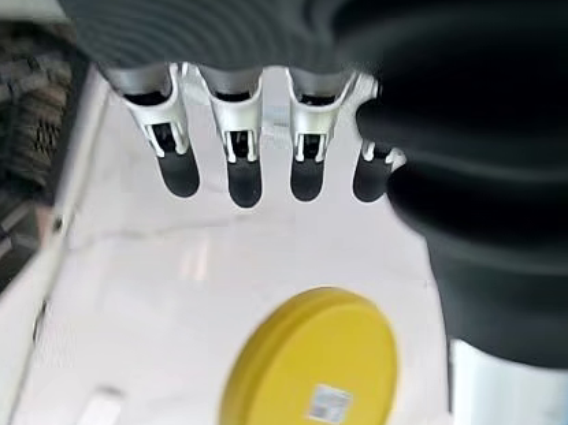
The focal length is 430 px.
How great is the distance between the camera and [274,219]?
802 millimetres

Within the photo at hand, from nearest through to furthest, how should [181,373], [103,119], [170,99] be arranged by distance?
[170,99] < [103,119] < [181,373]

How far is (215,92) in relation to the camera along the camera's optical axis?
0.15 m

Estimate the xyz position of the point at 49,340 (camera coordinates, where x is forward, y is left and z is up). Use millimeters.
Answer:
(854, 473, -261)

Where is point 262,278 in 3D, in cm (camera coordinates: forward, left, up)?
(84.7, 4.5, -13.2)

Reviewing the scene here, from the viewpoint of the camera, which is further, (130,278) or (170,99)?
(130,278)

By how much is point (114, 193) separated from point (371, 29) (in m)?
0.76

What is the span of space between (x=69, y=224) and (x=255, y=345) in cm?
57.4

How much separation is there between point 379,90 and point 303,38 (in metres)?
0.01

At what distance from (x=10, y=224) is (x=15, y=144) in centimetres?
9.9

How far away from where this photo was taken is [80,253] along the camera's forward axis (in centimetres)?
79.0

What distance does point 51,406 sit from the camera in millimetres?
923

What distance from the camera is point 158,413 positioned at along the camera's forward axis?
0.97 meters

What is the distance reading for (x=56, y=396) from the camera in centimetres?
91.3

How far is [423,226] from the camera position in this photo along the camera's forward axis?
6.2cm

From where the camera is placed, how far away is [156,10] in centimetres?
6.7

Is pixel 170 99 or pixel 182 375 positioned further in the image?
pixel 182 375
